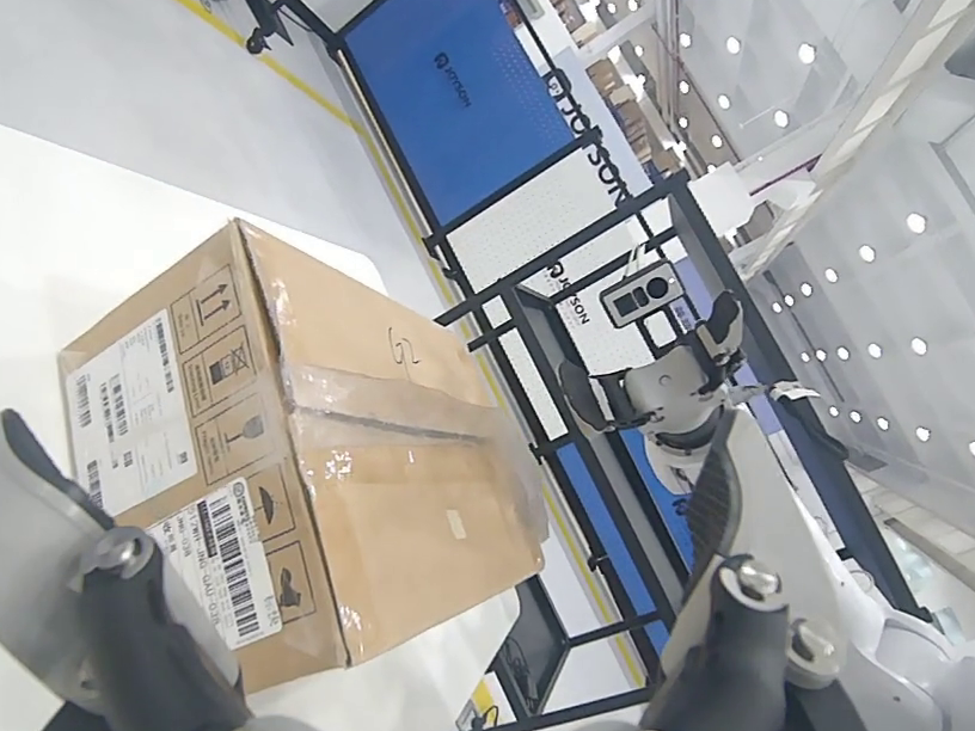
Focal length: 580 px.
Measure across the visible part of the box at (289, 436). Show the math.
True size ≈ 24.6 cm
Endpoints: (165, 273), (433, 624)
Size in the image = sqrt((433 - 165)^2 + (624 - 273)^2) = 442 px
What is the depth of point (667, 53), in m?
5.08
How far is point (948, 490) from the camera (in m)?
5.15
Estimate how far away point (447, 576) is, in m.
0.34
